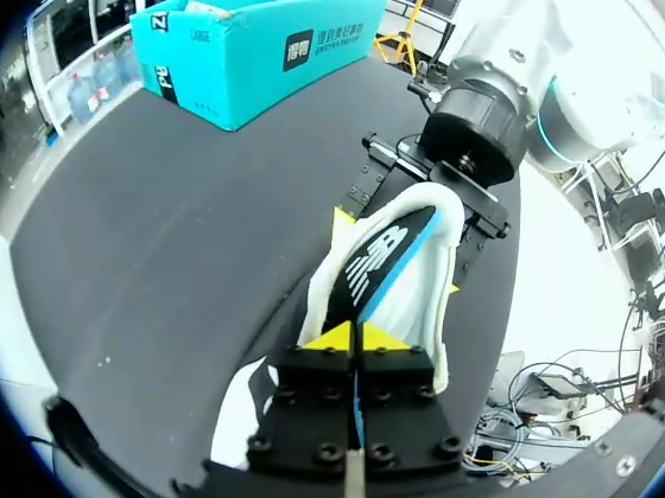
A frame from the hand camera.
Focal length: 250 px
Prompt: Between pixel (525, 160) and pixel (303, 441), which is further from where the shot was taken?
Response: I think pixel (525, 160).

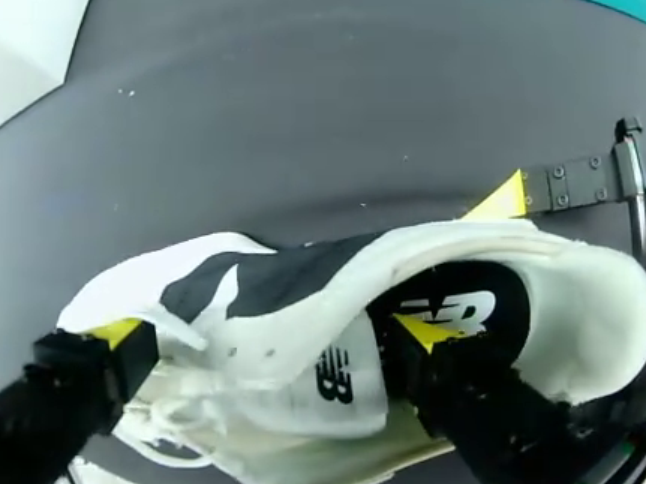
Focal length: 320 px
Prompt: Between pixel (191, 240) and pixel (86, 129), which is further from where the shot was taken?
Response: I think pixel (86, 129).

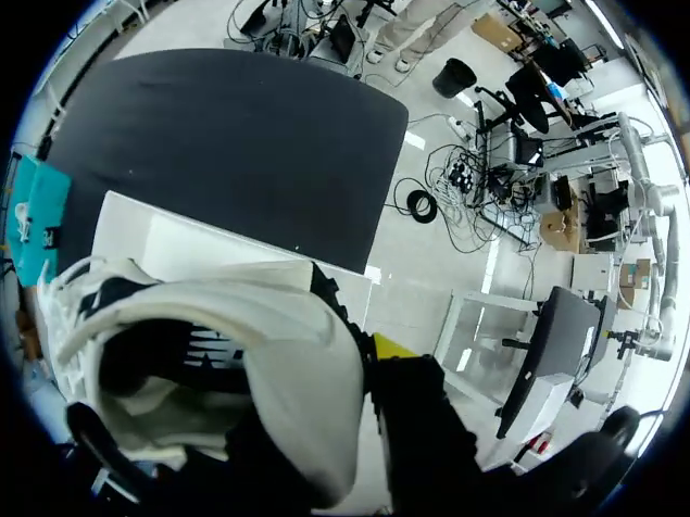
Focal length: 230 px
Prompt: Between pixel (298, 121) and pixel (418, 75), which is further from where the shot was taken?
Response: I think pixel (418, 75).

